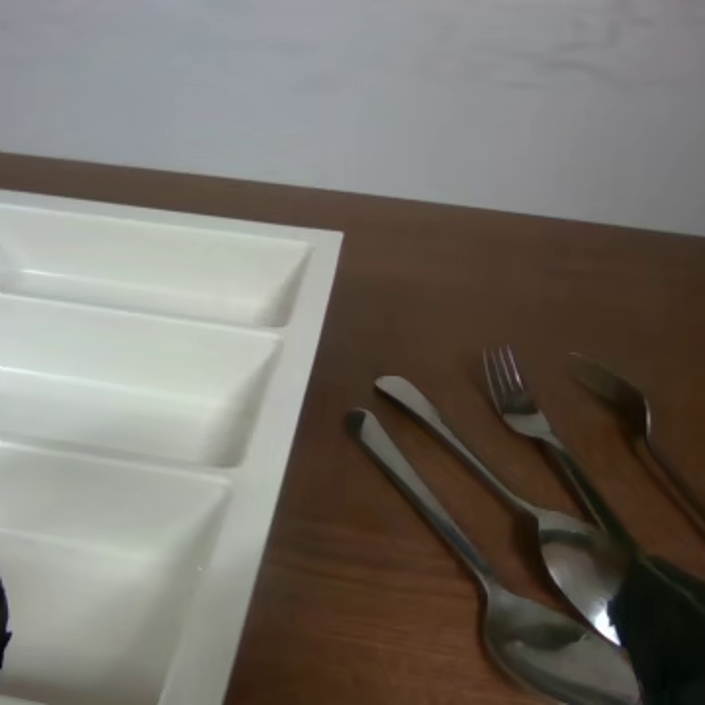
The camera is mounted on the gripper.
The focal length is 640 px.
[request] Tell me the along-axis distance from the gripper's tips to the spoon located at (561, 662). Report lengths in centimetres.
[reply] 10.7 centimetres
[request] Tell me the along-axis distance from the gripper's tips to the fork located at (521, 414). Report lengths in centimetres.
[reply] 25.0 centimetres
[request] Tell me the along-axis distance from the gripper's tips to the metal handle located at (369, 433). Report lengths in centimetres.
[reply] 22.8 centimetres
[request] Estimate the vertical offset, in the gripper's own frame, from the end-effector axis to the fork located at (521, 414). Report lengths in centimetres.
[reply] 11.6 centimetres down
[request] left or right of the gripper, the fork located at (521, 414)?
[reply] right
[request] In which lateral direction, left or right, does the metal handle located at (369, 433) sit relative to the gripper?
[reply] right
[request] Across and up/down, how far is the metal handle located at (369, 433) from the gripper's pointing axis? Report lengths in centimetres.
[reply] 3.1 centimetres right, 11.6 centimetres down
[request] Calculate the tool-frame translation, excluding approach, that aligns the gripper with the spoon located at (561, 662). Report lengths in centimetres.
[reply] 10.0 centimetres right, 14.8 centimetres down
